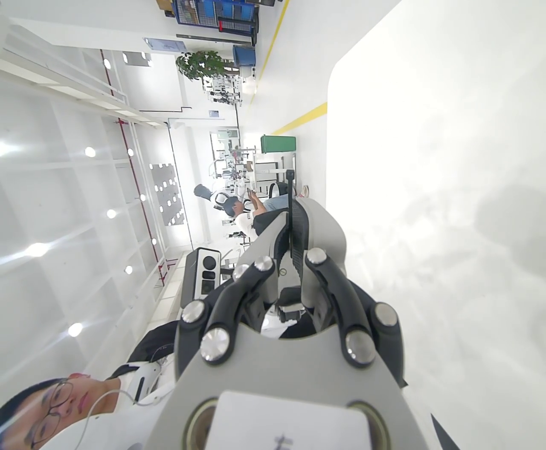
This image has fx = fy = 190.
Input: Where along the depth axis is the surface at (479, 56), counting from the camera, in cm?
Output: Roughly 19.2 cm
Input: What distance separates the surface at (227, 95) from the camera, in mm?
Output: Roughly 5746 mm
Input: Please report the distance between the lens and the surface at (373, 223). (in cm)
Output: Roughly 36.5 cm
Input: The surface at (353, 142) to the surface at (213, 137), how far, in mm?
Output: Roughly 6775 mm
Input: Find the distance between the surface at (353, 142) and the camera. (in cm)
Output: Roughly 40.2 cm
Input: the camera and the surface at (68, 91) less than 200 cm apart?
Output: No
